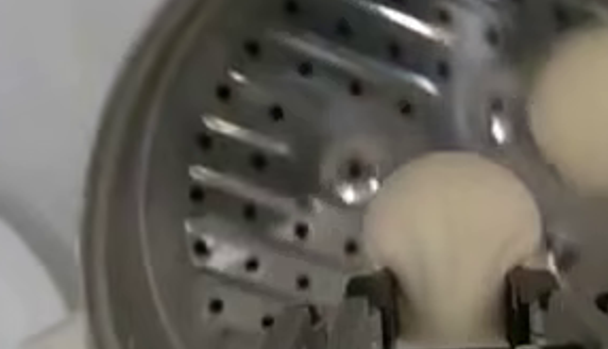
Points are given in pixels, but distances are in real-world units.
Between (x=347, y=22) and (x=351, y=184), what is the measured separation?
71 mm

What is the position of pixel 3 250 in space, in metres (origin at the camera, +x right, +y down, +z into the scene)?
(-0.176, 0.044, 0.458)

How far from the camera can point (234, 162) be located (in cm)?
31.1

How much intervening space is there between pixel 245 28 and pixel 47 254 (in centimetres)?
24.5

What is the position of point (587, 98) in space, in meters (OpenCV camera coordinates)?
(0.119, -0.031, 0.280)

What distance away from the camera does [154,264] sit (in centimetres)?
29.1

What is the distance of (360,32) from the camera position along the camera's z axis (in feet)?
1.001

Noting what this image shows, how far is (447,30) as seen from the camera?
30.6 cm

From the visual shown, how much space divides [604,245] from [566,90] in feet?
0.258

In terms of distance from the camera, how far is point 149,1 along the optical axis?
1.457 feet

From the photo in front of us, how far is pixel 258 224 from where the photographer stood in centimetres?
31.6

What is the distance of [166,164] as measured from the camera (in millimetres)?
296

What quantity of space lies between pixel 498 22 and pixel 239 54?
0.115m

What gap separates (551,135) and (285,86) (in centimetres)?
11.7

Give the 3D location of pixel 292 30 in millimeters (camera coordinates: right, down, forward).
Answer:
(-4, -61, 302)

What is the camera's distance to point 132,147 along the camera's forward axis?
0.279 metres

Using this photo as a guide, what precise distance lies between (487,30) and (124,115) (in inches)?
6.20

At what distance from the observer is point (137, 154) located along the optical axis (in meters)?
0.281
